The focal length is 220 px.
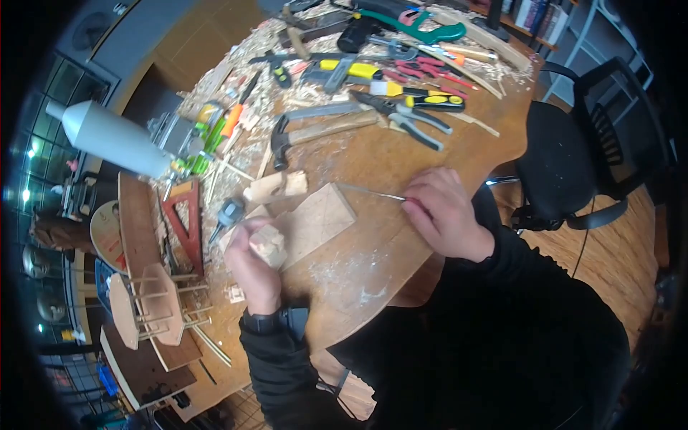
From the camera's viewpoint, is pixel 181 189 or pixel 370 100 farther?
pixel 181 189

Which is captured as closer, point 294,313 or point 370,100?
point 294,313

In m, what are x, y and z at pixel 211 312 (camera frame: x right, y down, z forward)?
(-0.273, 0.192, 0.356)

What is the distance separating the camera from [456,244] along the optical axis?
10.03 inches

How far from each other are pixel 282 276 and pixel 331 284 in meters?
0.085

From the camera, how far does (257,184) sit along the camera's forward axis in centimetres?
33.2

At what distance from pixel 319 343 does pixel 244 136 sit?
0.416 meters

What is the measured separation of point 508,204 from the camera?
0.905 m

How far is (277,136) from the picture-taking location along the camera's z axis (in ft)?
1.191

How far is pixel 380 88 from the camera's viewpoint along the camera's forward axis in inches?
13.42

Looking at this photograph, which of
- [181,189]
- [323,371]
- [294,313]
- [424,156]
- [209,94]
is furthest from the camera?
[323,371]

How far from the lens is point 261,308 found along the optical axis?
0.257 m

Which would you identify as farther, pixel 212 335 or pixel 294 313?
pixel 212 335

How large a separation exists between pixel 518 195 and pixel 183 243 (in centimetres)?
140.2

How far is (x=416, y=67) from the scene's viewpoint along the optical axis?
1.075 ft

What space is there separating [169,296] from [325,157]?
0.359 metres

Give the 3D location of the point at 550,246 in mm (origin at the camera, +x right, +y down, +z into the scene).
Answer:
(1101, 152, 794)

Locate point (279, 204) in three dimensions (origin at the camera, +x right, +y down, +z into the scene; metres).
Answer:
(-0.110, -0.023, 0.355)

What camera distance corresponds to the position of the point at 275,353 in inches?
10.28

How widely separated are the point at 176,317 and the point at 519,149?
657mm

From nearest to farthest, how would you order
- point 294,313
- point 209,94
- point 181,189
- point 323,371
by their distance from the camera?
point 294,313 < point 181,189 < point 209,94 < point 323,371

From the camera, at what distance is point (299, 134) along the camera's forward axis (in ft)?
1.150

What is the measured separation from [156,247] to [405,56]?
0.767 metres
